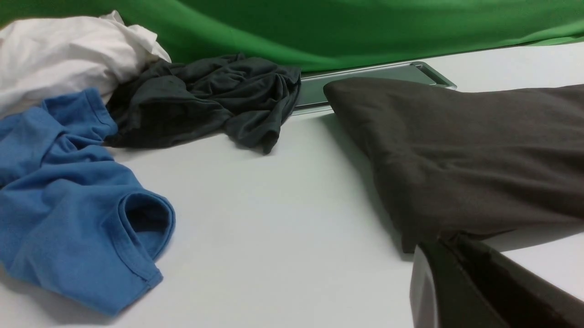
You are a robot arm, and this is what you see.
the surface at (x=276, y=75) vs the surface at (x=503, y=24) farther:
surface at (x=503, y=24)
sensor-to-surface at (x=198, y=47) distance (centimetres):
61.0
real distance the surface at (x=198, y=47) to the surface at (x=266, y=282) (centimetres):
42.1
the surface at (x=266, y=282) distance to camera (centimetres):
30.6
the surface at (x=42, y=62) distance to camera (centimetres):
43.1
distance from camera to the surface at (x=447, y=125) (centimetres):
42.7
depth at the surface at (x=167, y=245) (centimetres):
34.7
